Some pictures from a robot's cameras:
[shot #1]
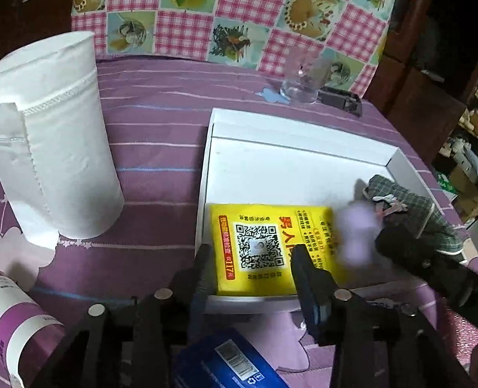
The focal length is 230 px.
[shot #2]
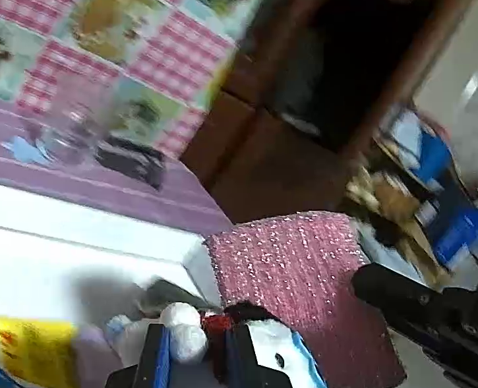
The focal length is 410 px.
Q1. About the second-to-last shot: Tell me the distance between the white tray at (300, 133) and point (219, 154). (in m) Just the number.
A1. 0.098

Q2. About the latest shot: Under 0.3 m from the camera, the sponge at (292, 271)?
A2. Yep.

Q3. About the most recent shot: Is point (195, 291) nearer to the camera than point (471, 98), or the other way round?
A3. point (195, 291)

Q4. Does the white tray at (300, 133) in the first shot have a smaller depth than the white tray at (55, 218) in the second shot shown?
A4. Yep.

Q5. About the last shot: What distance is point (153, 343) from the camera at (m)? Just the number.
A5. 0.101

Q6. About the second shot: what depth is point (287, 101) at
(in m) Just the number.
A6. 0.742

